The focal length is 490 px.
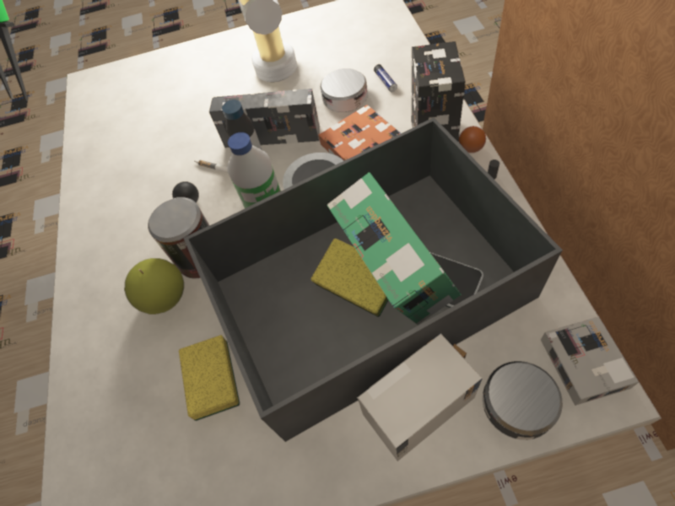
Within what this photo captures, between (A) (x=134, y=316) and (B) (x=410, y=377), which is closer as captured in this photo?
(B) (x=410, y=377)

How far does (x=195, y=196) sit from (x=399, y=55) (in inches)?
19.06

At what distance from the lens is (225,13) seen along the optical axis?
7.155ft

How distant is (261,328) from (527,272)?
1.159ft

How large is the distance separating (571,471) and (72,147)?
1228 millimetres

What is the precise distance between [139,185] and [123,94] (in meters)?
0.262

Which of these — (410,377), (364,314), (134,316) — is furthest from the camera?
(134,316)

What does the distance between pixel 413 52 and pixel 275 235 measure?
1.105ft

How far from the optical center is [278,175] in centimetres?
83.3

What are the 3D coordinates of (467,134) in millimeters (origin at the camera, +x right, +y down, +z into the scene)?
(205, -187, 777)

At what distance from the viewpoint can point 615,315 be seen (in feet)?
3.689

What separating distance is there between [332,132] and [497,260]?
1.137 ft

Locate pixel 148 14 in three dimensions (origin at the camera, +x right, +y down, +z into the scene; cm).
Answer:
(-86.3, -108.6, 225.0)

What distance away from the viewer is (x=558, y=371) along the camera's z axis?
1.972 feet

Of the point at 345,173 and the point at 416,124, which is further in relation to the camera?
the point at 416,124

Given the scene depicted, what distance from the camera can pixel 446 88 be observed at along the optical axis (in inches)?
27.13

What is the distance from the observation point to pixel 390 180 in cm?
74.9

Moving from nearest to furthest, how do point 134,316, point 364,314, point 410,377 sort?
point 410,377 < point 364,314 < point 134,316

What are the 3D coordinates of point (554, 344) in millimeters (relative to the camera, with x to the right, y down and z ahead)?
(264, 111, 599)

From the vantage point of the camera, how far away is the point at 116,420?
25.33 inches

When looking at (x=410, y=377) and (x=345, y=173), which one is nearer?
(x=410, y=377)

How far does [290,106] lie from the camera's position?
79.8cm

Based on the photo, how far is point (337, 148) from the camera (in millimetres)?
814
